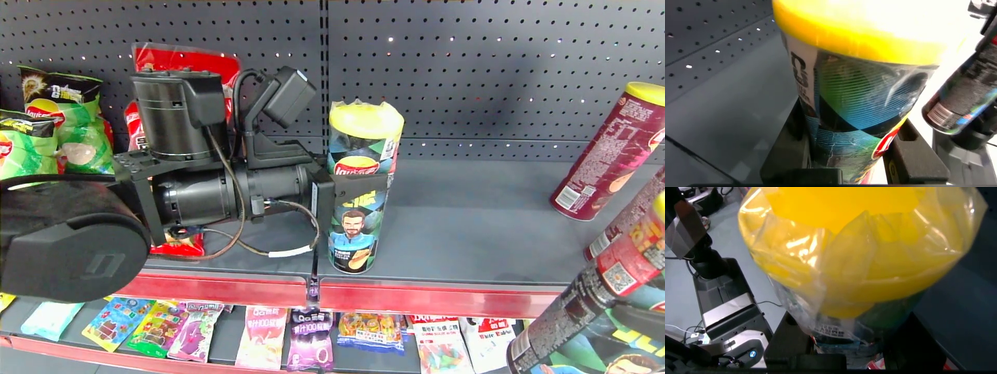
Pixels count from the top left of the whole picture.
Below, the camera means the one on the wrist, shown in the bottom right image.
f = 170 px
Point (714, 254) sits 51.7 centimeters from the camera.
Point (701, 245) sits 45.7 centimeters from the camera.
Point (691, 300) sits 151.9 centimeters from the camera.
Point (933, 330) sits 23.0 centimeters from the camera.
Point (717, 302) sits 49.6 centimeters from the camera.
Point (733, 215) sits 231.3 centimeters from the camera.
